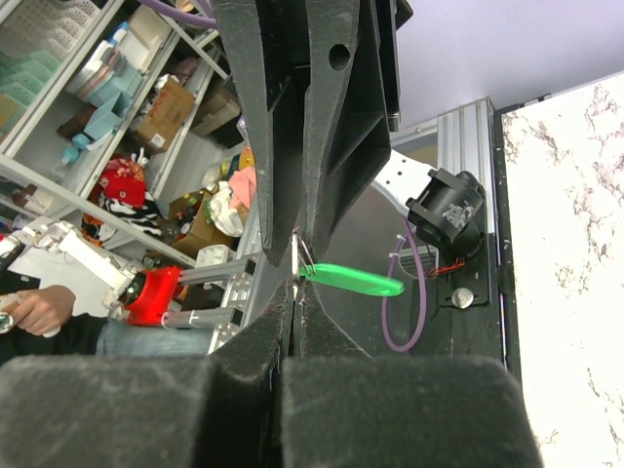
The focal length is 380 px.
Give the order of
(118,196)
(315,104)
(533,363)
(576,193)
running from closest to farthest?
(315,104) → (533,363) → (576,193) → (118,196)

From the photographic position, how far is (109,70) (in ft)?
6.284

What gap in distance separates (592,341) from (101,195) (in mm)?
2025

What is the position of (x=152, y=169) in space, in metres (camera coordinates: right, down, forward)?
(-0.892, -0.369, 2.098)

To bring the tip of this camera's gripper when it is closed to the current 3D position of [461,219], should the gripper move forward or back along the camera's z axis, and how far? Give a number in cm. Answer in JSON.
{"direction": "forward", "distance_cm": 32.1}

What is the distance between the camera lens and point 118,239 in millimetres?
2016

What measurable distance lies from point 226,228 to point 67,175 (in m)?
0.889

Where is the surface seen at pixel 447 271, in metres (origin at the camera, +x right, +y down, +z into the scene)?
(0.195, 0.052, 0.563)

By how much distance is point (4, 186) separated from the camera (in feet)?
6.008

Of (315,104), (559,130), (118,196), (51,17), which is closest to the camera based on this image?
(315,104)

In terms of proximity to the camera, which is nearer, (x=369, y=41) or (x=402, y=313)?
(x=369, y=41)

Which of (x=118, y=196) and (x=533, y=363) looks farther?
(x=118, y=196)

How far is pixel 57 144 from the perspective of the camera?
2.054m

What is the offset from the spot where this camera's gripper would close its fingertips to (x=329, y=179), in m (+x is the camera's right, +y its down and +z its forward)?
(0.012, -0.043, 0.010)

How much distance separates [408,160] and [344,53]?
0.370 m

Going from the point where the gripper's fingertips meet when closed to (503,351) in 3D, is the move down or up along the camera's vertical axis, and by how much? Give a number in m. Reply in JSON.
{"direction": "down", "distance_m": 0.124}

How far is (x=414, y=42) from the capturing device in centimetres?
62.1

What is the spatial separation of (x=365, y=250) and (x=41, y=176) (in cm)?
162.1

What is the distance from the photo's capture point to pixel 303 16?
15.3 centimetres

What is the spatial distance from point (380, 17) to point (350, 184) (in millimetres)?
73

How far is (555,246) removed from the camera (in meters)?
0.496

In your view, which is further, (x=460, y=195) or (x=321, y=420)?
(x=460, y=195)

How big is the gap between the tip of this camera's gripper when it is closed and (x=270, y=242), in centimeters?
2.2

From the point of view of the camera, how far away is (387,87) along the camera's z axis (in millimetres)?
190

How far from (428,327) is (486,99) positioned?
426 millimetres

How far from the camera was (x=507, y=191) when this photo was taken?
22.68 inches

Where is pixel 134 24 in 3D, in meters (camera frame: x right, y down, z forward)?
(-1.026, -1.201, 2.151)
